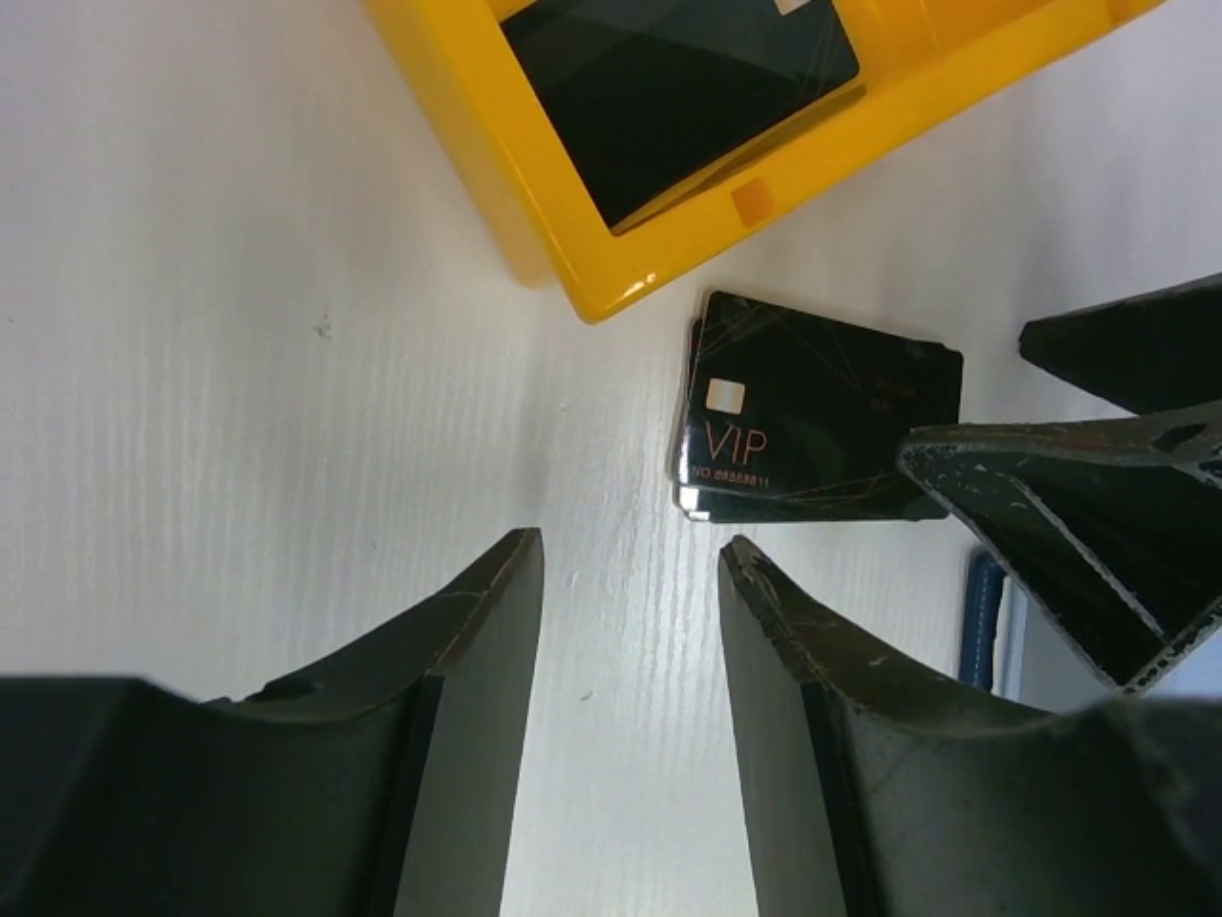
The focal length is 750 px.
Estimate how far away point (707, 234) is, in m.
0.12
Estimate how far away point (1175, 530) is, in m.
0.15
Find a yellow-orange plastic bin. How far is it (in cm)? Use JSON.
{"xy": [531, 214], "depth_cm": 11.5}
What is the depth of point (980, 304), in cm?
23.3
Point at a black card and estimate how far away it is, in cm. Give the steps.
Position in the image: (804, 402)
Endpoints: (807, 519), (832, 322)
Span in the image = √((832 − 807)² + (519 − 322)²) = 199 px
Physical span ≈ 5.8 cm
Depth = focal length × physical span / span in the image = 750 × 5.8 / 199 = 21.9 cm
